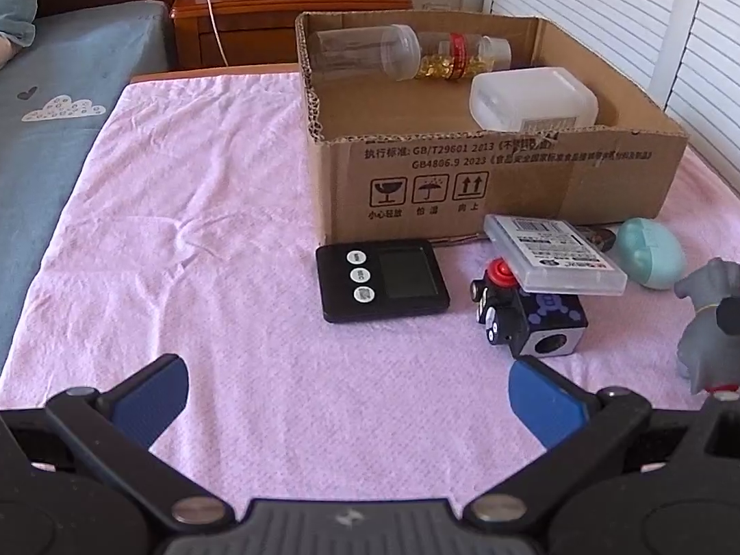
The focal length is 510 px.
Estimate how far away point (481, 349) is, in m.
0.256
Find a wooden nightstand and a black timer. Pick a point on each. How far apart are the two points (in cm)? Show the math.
Wooden nightstand: at (253, 9), depth ≈ 89.3 cm
Black timer: at (394, 277), depth ≈ 28.0 cm
Difference in the image plane ≈ 50.1 cm
Depth difference = 89.3 − 28.0 = 61.3 cm
Straight-line distance = √(difference in the image plane² + depth difference²) = √(50.1² + 61.3²) = 79.2 cm
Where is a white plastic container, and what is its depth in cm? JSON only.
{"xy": [543, 99], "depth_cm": 34.8}
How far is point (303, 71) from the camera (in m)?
0.334
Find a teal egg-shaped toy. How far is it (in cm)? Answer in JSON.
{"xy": [649, 253], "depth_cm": 28.5}
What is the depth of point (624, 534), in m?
0.049
